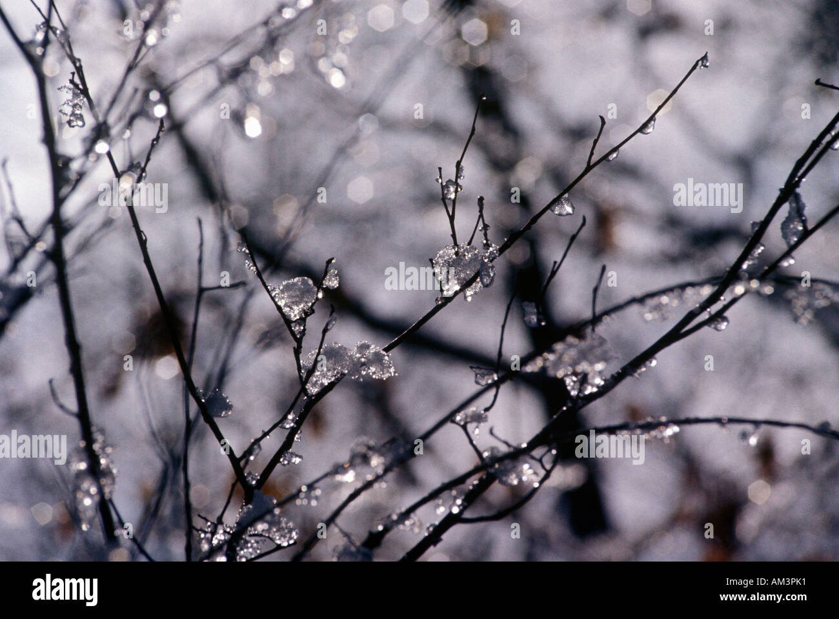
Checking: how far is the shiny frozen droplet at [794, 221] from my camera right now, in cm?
15.2 cm
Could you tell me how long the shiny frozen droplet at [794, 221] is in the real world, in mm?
16 mm
